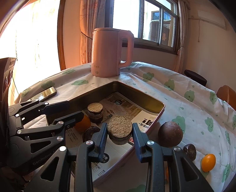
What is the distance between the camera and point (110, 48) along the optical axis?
1.030 ft

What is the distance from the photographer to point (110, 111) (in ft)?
0.706

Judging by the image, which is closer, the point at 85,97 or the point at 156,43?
the point at 85,97

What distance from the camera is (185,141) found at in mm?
145

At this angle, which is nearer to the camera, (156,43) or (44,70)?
(44,70)

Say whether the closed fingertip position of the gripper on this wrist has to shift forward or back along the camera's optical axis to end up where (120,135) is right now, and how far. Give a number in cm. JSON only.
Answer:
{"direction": "back", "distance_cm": 2.5}

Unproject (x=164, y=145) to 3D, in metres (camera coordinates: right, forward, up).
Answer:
(0.080, 0.131, -0.077)

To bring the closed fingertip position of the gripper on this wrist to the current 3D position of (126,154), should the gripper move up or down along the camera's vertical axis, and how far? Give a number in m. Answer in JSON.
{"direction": "down", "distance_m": 0.027}

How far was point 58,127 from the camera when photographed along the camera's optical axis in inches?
3.46

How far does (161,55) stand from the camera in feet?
4.801

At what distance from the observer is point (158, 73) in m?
0.342

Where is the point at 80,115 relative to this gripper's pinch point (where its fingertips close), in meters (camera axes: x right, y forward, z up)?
(-0.062, 0.006, 0.015)

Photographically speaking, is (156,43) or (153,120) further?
(156,43)

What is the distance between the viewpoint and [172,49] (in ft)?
5.238

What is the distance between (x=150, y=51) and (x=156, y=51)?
0.181m

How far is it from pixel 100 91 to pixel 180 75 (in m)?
0.325

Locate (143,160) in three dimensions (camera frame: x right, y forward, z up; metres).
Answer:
(0.020, 0.063, -0.050)

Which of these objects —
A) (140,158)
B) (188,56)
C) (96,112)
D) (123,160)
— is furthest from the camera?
(188,56)

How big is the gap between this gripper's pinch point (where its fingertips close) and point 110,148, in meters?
0.048

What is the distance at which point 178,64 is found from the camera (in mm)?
1722

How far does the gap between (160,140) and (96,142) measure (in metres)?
0.114

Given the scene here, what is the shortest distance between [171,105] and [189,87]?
13.9cm

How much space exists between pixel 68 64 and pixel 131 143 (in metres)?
1.066

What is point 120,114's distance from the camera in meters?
0.209

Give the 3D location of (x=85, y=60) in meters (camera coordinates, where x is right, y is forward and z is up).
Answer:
(-0.362, 0.849, 0.437)

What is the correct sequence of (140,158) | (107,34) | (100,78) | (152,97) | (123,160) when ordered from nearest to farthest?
1. (140,158)
2. (123,160)
3. (152,97)
4. (107,34)
5. (100,78)

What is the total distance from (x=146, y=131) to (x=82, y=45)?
0.986m
